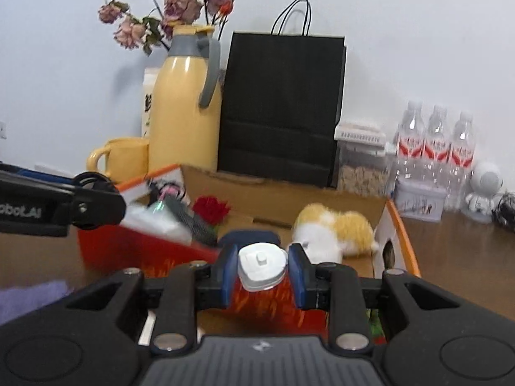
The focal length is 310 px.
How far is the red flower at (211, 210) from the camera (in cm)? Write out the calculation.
Real size ≈ 5.1 cm
Endpoints: (194, 201), (226, 218)
Size in the image = √((226 - 194)² + (218 - 201)²) = 36 px
Distance from the camera = focal length × real size / size in the image = 310 × 5.1 / 36 = 43.9 cm
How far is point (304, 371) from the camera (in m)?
0.05
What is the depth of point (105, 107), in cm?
90.9
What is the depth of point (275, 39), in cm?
60.5
